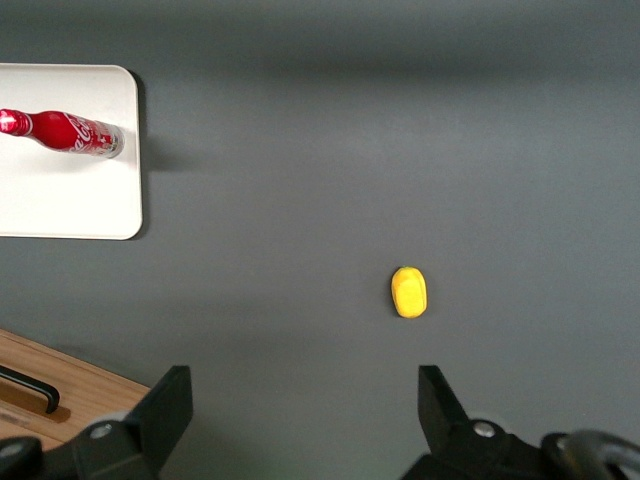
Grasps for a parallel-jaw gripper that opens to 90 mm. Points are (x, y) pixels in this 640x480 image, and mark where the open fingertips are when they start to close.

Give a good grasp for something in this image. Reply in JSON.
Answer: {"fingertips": [[384, 290], [429, 288]]}

